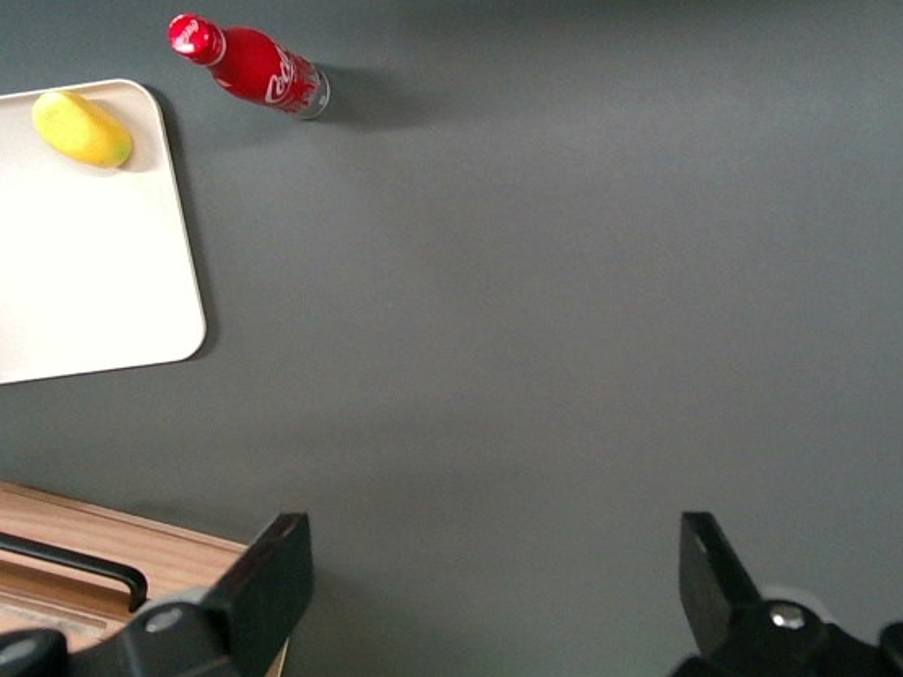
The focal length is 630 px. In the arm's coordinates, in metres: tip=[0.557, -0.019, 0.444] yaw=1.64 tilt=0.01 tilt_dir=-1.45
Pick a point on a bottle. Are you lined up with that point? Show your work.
Bottle: at (248, 64)
Spot straight below the gripper: (526, 303)
Offset right in the image ≈ -0.192 m
Offset up in the image ≈ 0.194 m
Image right, in the arm's axes = (cos(yaw), sin(yaw)) = (cos(1.64), sin(1.64)) = (-0.069, 0.998)
Image up, in the arm's axes = (-sin(yaw), cos(yaw)) = (-0.998, -0.069)
Move = offset right × image right + offset up × image up = -0.192 × (-0.069, 0.998) + 0.194 × (-0.998, -0.069) = (-0.180, -0.205) m
Target = tip + move = (0.557, -0.019) + (-0.180, -0.205) = (0.377, -0.224) m
Length of the move = √((-0.180)² + (-0.205)²) = 0.273 m
Lined up (within 0.02 m)? 0.273 ≥ 0.02, so no
